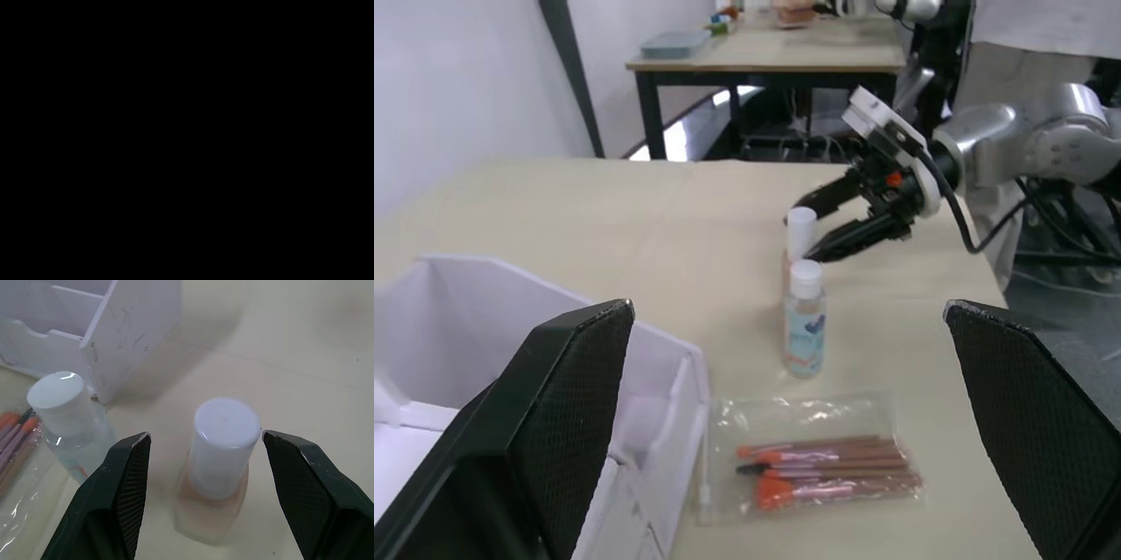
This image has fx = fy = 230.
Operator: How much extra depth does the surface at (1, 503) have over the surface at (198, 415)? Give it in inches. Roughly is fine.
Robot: 3 inches
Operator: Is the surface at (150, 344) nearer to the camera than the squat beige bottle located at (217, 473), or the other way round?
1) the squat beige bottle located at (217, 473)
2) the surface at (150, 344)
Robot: 1
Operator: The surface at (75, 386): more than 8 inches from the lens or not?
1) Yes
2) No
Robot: 2
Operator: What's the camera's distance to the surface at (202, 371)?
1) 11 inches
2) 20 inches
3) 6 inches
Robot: 1
